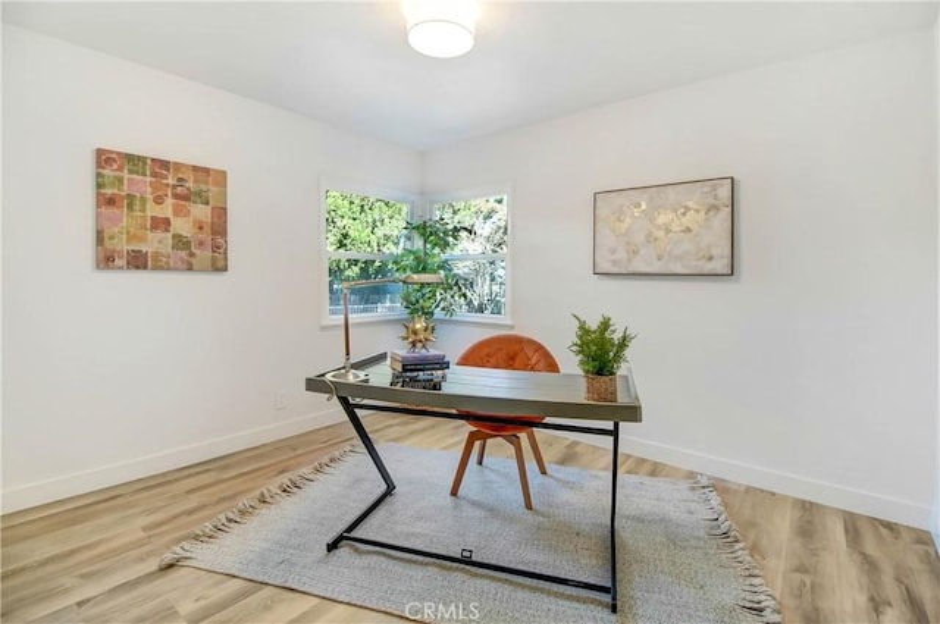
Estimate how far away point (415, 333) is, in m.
2.252
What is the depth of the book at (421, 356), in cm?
218.8
